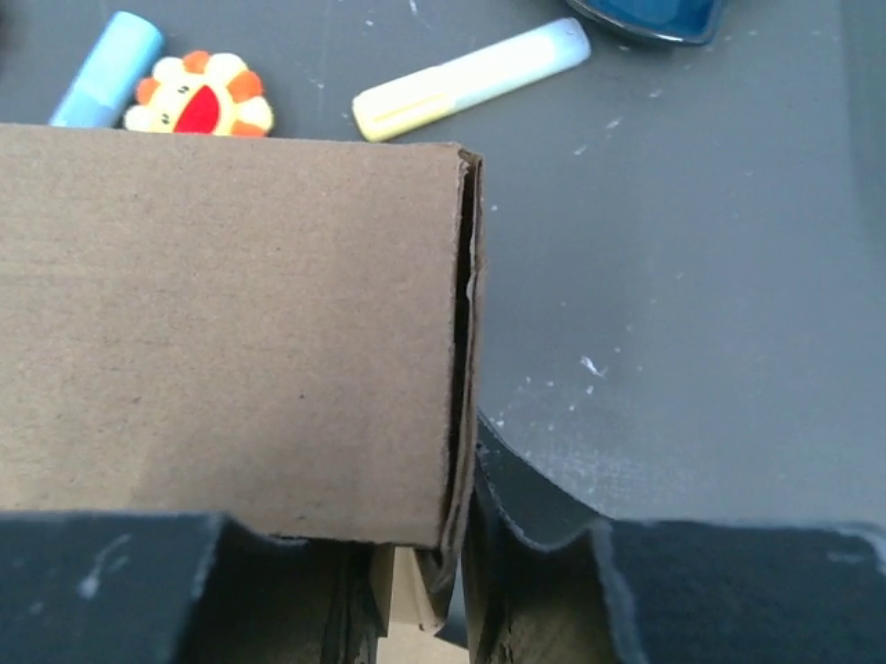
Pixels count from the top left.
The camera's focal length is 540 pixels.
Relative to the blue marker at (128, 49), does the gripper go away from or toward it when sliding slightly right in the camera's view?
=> away from
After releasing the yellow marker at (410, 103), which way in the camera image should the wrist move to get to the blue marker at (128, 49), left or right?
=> left
